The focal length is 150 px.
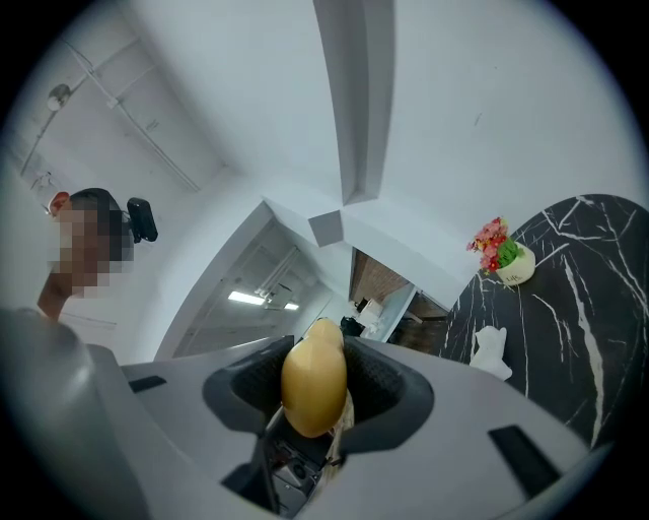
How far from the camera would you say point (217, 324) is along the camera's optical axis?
2.899 m

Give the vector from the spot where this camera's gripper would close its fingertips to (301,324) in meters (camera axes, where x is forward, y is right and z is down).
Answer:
(4.910, -0.723, 2.096)

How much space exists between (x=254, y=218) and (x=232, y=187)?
1.643 ft

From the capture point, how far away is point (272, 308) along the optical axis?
4.018 m

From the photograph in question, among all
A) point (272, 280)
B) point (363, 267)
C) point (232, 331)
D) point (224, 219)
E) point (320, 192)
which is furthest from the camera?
point (232, 331)

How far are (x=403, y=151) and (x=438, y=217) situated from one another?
36.7 cm

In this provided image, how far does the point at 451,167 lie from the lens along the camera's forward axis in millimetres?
414

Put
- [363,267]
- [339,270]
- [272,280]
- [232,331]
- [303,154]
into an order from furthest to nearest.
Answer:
1. [232,331]
2. [272,280]
3. [339,270]
4. [363,267]
5. [303,154]

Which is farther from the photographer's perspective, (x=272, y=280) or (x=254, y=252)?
(x=272, y=280)

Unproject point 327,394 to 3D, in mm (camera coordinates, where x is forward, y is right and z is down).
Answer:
(67, 2, 71)

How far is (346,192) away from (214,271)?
114.6cm

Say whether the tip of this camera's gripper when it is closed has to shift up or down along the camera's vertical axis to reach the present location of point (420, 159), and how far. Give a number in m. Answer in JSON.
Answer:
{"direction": "up", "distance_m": 0.457}

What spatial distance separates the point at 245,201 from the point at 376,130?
1.093 metres

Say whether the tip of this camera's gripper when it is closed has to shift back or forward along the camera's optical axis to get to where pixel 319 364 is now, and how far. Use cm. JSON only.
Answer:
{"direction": "back", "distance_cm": 3.3}

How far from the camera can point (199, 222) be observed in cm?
120.7

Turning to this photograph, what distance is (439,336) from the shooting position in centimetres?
52.0

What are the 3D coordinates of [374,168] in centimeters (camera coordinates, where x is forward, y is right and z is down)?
(66.6, 25.4, -46.1)

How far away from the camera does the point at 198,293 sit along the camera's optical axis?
1040 mm

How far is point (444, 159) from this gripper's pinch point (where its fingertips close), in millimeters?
693

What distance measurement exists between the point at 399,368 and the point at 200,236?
1.583 metres

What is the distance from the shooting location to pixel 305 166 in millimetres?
745

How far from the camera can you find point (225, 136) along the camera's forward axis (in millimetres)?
898

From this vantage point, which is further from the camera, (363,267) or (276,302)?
(276,302)

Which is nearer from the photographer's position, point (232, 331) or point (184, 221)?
point (184, 221)

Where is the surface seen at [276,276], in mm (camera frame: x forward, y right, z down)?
(3148, -984, 316)

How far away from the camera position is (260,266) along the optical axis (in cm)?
297.7

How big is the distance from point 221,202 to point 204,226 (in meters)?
0.276
